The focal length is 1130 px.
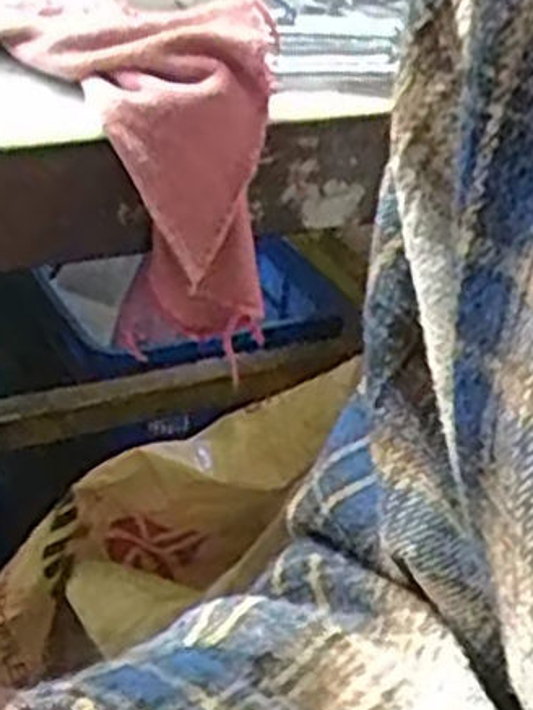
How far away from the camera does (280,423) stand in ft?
3.045

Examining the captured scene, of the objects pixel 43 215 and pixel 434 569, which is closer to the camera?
pixel 434 569

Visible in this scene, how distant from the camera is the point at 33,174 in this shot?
42.7 cm

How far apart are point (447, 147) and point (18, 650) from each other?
81.6cm

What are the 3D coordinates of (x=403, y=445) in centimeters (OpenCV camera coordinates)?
(3.8, 2.5, 30.9)

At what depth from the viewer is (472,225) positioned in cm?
25.4

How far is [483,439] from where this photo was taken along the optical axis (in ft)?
0.848

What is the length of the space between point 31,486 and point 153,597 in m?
0.351

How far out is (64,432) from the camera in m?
1.199

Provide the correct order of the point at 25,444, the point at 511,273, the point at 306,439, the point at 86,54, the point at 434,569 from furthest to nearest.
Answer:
1. the point at 25,444
2. the point at 306,439
3. the point at 86,54
4. the point at 434,569
5. the point at 511,273

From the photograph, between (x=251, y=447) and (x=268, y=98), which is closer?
(x=268, y=98)

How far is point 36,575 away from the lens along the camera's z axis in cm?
97.4

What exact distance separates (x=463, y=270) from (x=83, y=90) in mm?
235

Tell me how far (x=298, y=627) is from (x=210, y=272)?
7.89 inches

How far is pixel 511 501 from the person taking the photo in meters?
0.246

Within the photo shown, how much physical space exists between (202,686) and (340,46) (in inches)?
12.77

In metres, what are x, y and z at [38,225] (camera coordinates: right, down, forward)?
(-0.089, -0.050, 0.449)

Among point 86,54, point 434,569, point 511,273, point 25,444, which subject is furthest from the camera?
point 25,444

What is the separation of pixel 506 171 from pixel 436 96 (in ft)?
0.116

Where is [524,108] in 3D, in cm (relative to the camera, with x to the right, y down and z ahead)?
(5.5, -5.2, 24.1)

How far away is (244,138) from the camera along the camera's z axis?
0.443 m

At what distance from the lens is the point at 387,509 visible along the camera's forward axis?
1.015ft

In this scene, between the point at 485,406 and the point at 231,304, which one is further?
the point at 231,304
